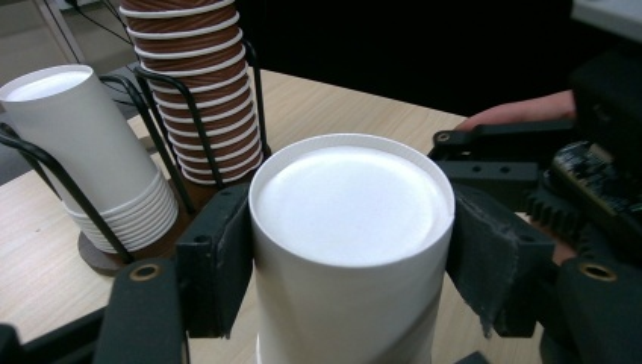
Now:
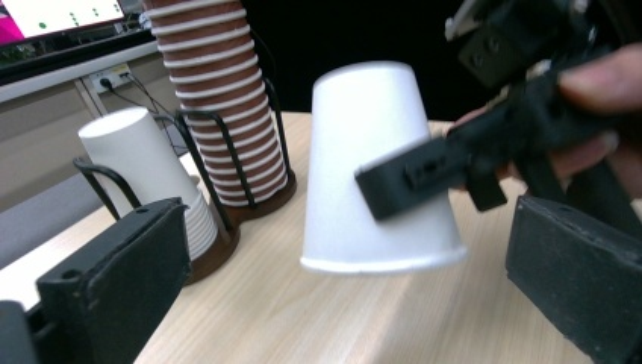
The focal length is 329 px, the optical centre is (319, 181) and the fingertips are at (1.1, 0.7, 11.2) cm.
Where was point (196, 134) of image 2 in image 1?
[158, 100]
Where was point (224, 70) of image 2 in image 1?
[195, 30]
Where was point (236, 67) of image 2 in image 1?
[211, 27]
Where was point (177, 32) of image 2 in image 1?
out of view
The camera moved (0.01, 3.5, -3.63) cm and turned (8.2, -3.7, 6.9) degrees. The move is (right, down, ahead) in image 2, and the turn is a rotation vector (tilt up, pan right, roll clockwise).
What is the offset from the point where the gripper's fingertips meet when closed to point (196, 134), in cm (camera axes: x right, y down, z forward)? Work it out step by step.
Match in image 1: (158, 100)
Lens distortion: small
With the camera's turn undone = (158, 100) rotated by (-8.2, 3.7, -6.9) degrees = (181, 168)
Shift in y = 168 - 134 = 34 px
Pixels from centre = 168 - 181 = -13 px
Depth = (focal length × move down - pixels from centre × move ahead) / shift = (329 × 3.5 - (-13) × (-3.63)) / 34 = (1151.5 - 47.19) / 34 = 1104.31 / 34 = 32.5 cm
Right of the camera = (x - centre x) × depth / focal length = (196 - 319) × 32.5 / 329 = -12.2 cm
Down from the camera = (y - centre y) × depth / focal length = (134 - 181) × 32.5 / 329 = -4.6 cm
From the fingertips = (right, down, depth) - fingertips = (-12.2, -4.6, 32.5) - (1.1, 0.7, 11.2) = (-13.3, -5.3, 21.3) cm
If I closed now, would that point be between the fingertips? no
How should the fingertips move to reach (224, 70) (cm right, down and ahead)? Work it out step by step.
Match in image 1: (195, 30)
Lens distortion: small
With the camera's turn undone = (195, 30) rotated by (-8.2, 3.7, -6.9) degrees = (211, 100)
Shift in y = 100 - 70 = 30 px
Pixels from centre = 100 - 181 = -81 px
Depth = (focal length × move down - pixels from centre × move ahead) / shift = (329 × 3.5 - (-81) × (-3.63)) / 30 = (1151.5 - 294.03) / 30 = 857.47 / 30 = 28.6 cm
Right of the camera = (x - centre x) × depth / focal length = (224 - 319) × 28.6 / 329 = -8.3 cm
Down from the camera = (y - centre y) × depth / focal length = (70 - 181) × 28.6 / 329 = -9.6 cm
From the fingertips = (right, down, depth) - fingertips = (-8.3, -9.6, 28.6) - (1.1, 0.7, 11.2) = (-9.4, -10.3, 17.4) cm
If I closed now, would that point be between the fingertips? no
